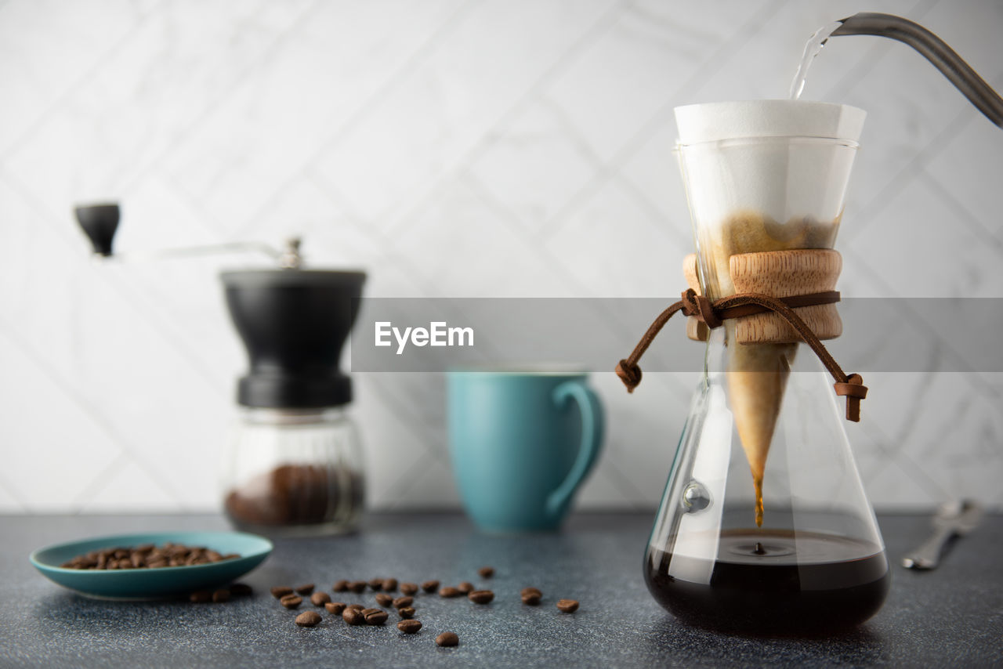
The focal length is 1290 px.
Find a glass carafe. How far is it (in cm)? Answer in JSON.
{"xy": [765, 401], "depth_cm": 61.7}
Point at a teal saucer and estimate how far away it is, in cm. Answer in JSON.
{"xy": [153, 576], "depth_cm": 68.0}
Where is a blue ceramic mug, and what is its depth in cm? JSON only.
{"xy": [522, 443], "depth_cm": 88.4}
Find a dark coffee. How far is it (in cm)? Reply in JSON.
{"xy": [773, 582], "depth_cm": 59.8}
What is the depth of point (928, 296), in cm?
96.4
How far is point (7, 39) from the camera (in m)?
0.99
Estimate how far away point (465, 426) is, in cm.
90.3
